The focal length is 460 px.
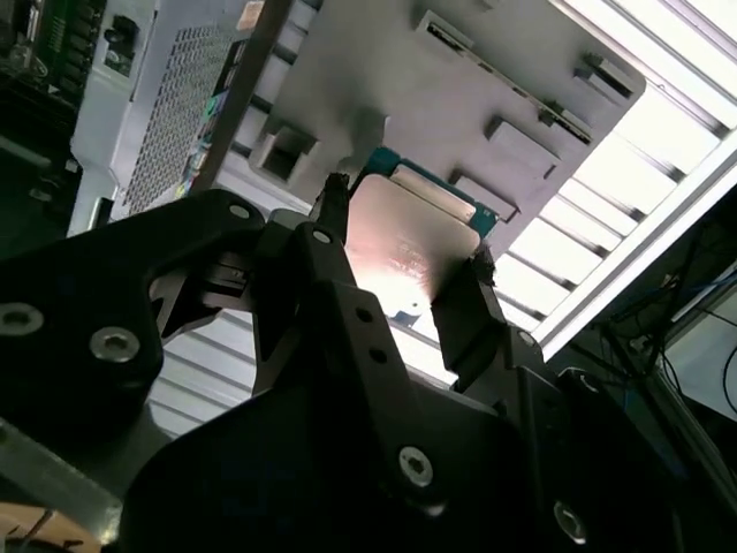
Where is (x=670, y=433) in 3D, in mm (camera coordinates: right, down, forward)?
(721, 377, 1070)

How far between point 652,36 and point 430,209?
0.909 feet

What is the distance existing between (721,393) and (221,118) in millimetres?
1683

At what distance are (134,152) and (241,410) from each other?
0.18m

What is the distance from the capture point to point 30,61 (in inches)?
12.19

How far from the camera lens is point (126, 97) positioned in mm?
175

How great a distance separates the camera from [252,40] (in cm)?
30.2

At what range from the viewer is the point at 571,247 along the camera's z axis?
0.39m

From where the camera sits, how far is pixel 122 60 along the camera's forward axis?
0.17 metres

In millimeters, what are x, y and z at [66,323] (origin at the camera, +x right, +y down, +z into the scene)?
(-43, 7, 65)

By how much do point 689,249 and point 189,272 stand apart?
1.47m

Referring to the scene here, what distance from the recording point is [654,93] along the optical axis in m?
0.32

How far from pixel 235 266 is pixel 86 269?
0.03m

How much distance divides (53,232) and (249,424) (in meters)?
0.30

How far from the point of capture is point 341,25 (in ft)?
1.00

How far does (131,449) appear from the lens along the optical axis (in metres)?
0.06

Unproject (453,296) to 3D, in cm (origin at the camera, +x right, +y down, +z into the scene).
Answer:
(2.8, 0.7, 14.8)

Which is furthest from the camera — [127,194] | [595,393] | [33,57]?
[33,57]

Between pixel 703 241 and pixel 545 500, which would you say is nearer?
pixel 545 500

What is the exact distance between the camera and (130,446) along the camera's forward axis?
6.1cm

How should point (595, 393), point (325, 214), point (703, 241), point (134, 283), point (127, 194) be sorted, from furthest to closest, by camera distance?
point (703, 241) → point (127, 194) → point (325, 214) → point (595, 393) → point (134, 283)

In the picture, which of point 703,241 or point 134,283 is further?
point 703,241

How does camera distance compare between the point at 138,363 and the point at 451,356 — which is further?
the point at 451,356
